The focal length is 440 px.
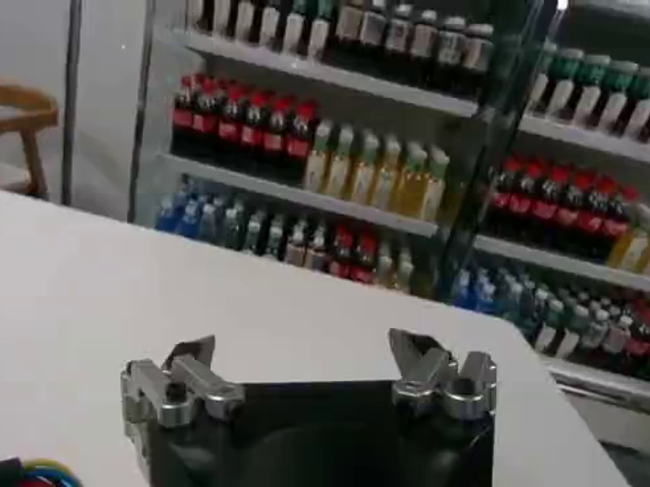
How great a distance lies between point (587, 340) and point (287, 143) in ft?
3.676

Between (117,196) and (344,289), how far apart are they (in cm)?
173.1

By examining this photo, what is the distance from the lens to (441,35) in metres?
1.214

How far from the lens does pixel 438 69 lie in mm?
1255

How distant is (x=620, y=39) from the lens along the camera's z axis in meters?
1.336

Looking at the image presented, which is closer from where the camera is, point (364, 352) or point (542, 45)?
point (364, 352)

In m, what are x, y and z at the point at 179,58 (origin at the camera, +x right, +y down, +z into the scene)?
(-0.599, -0.757, 1.771)

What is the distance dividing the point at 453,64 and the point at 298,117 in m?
0.453

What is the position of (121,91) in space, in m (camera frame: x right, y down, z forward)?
(-0.881, -0.654, 1.841)

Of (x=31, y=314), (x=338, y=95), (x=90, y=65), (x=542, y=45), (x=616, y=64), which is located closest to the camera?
(x=31, y=314)

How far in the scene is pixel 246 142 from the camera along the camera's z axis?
130.5cm

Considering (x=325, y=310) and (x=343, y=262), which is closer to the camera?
(x=325, y=310)

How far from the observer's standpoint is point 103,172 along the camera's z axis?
1.969 m

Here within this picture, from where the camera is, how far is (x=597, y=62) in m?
1.219

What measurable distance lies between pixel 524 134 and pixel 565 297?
1.844ft

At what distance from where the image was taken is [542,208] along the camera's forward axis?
1337mm

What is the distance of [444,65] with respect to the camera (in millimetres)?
1247

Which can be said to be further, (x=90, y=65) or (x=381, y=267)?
(x=90, y=65)

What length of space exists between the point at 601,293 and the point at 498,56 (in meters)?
0.919

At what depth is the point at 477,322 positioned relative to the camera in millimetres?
631

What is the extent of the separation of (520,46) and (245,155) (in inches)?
31.17

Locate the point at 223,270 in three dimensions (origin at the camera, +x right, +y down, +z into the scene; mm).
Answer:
(-137, 36, 580)

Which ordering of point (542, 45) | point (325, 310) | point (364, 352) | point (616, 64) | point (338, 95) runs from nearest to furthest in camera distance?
point (364, 352), point (325, 310), point (542, 45), point (616, 64), point (338, 95)
